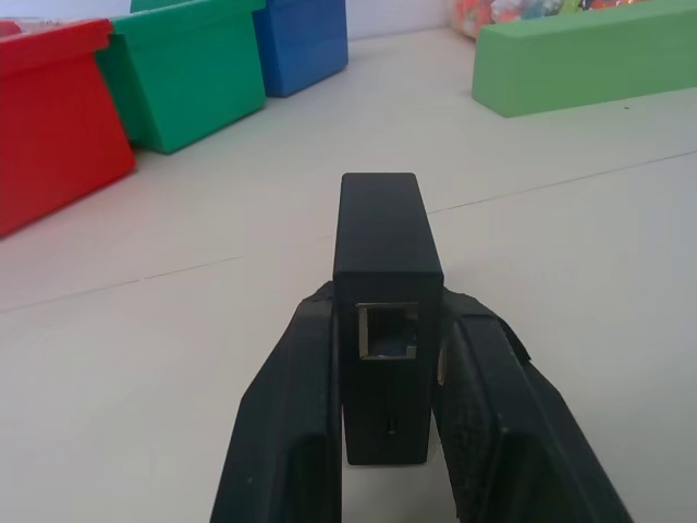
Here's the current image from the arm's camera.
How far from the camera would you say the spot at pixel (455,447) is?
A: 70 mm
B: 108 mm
A: 70 mm
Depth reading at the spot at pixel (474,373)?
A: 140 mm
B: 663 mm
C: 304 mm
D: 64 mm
D: 64 mm
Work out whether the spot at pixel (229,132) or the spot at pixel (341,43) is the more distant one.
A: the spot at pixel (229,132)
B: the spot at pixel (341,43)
B: the spot at pixel (341,43)
